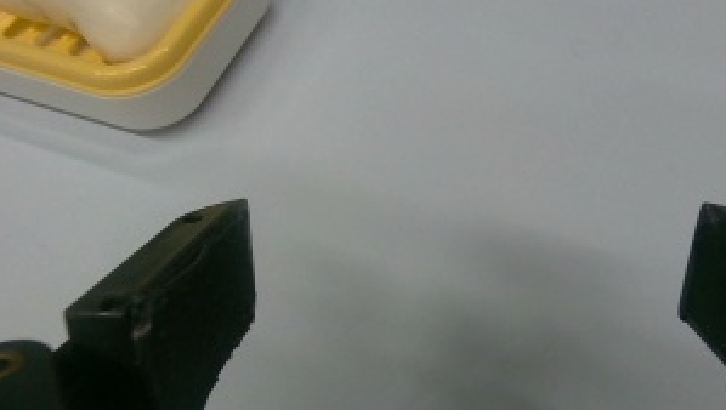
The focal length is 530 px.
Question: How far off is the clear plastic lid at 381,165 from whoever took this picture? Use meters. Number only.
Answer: Can't see any clear plastic lid.

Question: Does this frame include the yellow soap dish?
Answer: Yes.

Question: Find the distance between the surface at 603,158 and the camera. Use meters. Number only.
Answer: 0.19

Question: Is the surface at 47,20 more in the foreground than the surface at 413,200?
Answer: No.

